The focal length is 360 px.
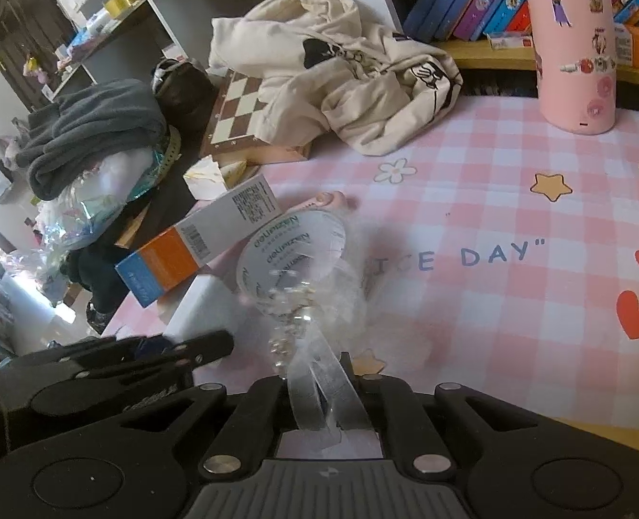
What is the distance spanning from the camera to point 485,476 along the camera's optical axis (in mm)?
48

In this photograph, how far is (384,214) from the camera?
28.6 centimetres

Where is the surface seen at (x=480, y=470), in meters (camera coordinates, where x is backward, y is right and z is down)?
(-0.050, 0.028, 0.036)

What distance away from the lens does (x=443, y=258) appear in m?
0.235

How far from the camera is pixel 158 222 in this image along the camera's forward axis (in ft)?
1.352

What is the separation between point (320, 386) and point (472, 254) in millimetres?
172

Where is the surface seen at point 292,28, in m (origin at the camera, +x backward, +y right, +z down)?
(-0.318, -0.029, -0.242)

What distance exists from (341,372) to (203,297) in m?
0.154

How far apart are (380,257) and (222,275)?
0.143m

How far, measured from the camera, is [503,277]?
208 mm

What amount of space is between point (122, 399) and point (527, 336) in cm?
21.0

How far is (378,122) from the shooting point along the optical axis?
35.0 cm

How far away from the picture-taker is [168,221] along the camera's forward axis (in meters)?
0.417

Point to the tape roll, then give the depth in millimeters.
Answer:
(291, 254), 275 millimeters

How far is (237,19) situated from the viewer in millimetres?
330

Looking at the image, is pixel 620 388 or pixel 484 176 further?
pixel 484 176

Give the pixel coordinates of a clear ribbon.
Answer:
(319,388)

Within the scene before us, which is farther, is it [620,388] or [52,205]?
[52,205]

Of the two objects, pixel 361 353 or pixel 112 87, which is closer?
pixel 361 353
